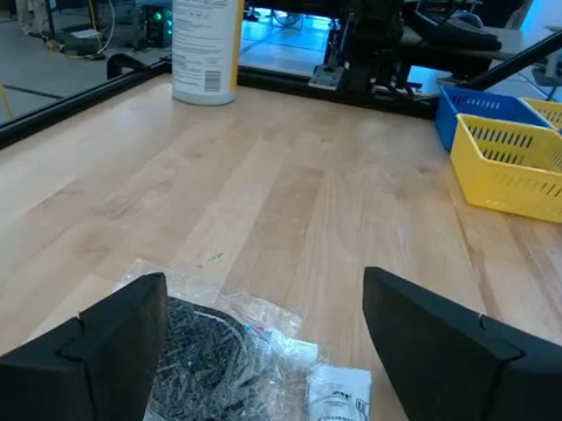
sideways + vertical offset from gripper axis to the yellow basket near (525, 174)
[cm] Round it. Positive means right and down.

27, 3

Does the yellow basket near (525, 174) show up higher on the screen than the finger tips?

yes

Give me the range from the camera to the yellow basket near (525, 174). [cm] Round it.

36

